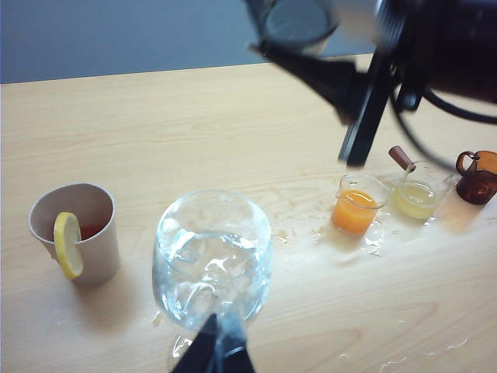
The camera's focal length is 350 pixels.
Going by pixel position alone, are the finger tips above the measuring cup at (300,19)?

no

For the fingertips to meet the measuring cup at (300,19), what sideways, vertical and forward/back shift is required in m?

right 0.036, up 0.064, forward 0.182

